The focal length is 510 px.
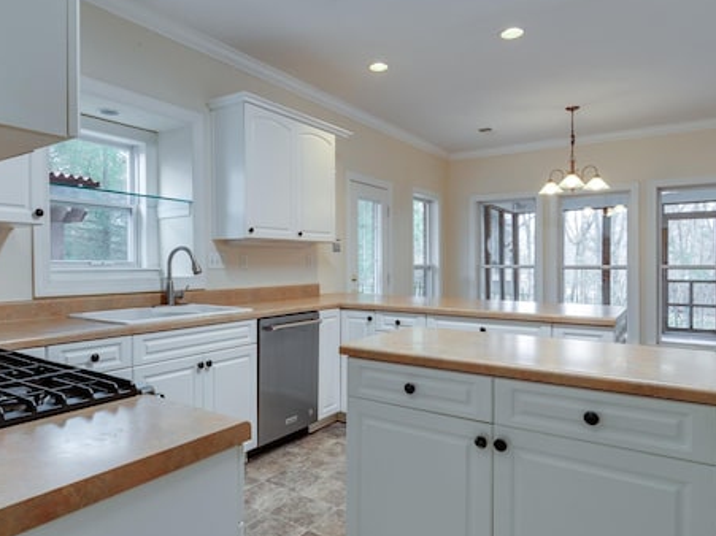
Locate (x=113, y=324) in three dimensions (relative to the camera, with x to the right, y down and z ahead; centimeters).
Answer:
(-109, 25, 216)

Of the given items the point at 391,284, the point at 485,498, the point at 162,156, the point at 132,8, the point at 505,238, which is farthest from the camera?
the point at 505,238

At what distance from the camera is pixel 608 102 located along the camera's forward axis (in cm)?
482

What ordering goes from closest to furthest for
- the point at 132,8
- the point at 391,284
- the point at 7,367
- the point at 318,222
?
the point at 7,367 < the point at 132,8 < the point at 318,222 < the point at 391,284

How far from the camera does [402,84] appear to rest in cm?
420

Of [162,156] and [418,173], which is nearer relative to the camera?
[162,156]

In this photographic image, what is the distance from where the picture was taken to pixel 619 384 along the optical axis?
1436 mm

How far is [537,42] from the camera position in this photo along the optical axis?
3467 mm

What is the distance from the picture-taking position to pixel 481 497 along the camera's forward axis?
1598 mm

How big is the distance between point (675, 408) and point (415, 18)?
2.55 m

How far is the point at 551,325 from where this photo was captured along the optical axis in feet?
10.2

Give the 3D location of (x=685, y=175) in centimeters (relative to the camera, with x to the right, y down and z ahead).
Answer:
(342, -98, 567)

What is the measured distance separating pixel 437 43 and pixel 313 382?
94.9 inches

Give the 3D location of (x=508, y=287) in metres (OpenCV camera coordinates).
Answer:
(1.92, 0.25, 6.73)

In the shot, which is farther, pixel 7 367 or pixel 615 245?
pixel 615 245

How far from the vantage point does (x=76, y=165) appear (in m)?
2.72

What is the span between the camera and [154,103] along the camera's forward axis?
9.53ft

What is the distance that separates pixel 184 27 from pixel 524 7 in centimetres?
202

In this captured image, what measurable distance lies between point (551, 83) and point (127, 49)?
10.7ft

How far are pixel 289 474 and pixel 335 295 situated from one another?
1.83 metres

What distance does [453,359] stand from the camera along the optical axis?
5.42ft

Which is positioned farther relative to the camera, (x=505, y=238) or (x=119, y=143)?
(x=505, y=238)

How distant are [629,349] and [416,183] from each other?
14.5 feet
